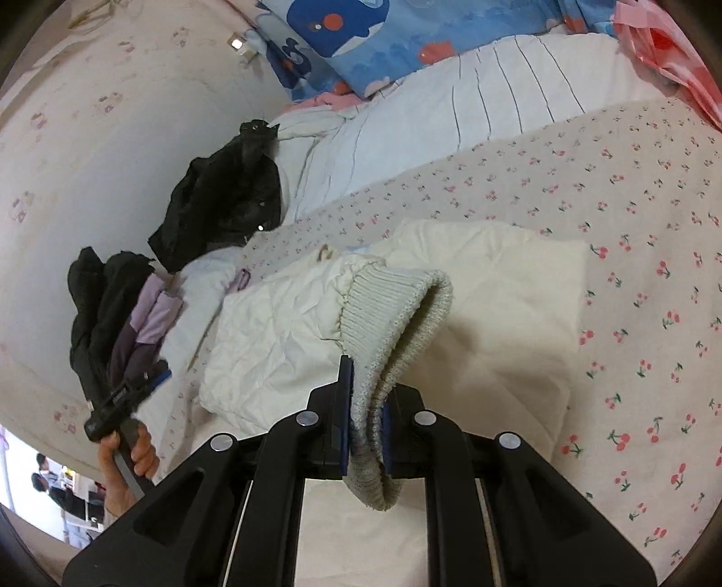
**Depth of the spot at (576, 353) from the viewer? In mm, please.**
133 mm.

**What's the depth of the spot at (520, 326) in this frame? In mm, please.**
169 mm.

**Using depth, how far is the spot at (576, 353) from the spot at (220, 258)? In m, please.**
0.72 m.

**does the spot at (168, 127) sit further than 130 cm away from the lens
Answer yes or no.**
No.

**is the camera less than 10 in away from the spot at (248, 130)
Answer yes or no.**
No.

